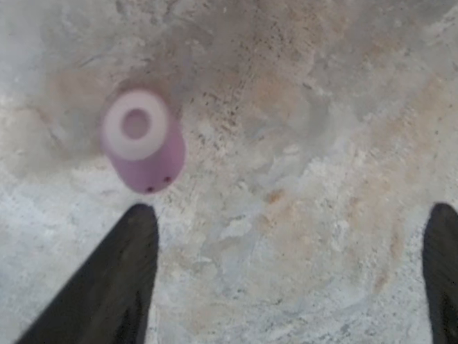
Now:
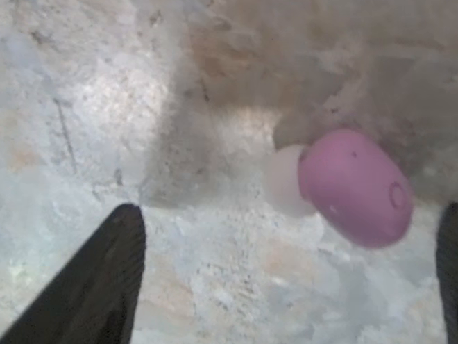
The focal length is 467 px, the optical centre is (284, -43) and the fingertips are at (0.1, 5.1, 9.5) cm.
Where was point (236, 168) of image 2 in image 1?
out of view
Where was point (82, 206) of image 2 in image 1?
[97, 16]
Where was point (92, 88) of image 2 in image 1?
out of view
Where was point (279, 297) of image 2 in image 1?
[255, 129]
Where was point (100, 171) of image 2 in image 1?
out of view
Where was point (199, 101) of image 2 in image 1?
out of view
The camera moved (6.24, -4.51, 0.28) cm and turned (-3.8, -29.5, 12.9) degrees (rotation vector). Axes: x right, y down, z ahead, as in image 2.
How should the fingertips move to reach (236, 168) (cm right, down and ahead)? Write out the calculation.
Match in image 1: out of view, so can't triangulate
Depth by eye ≈ 9.8 cm
Right of the camera ≈ -1.0 cm
Down from the camera ≈ 4.1 cm
From the fingertips = (right, down, depth) − fingertips = (-1.0, 4.1, 9.8) − (0.1, 5.1, 9.5) = (-1.1, -1.0, 0.3) cm
Is that point where the fingertips would close? maybe
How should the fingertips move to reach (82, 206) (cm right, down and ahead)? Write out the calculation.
Match in image 1: (97, 16)
Lens distortion: small
Corrected for the turn = (97, 16) rotated by (3.8, 29.5, -12.9) degrees = (359, -7)
Parallax in x = 359 − 82 = 277 px
Pixels from centre = 359 − 284 = 75 px
Depth = (focal length × move right − pixels from centre × move ahead) / parallax = (467 × 6.24 − 75 × 0.28) / 277 = (2914.08 − 21) / 277 = 2893.08 / 277 = 10.4 cm
Right of the camera ≈ -4.5 cm
Down from the camera ≈ 5.1 cm
From the fingertips = (right, down, depth) − fingertips = (-4.5, 5.1, 10.4) − (0.1, 5.1, 9.5) = (-4.6, 0.0, 0.9) cm
Is that point where the fingertips would close? maybe
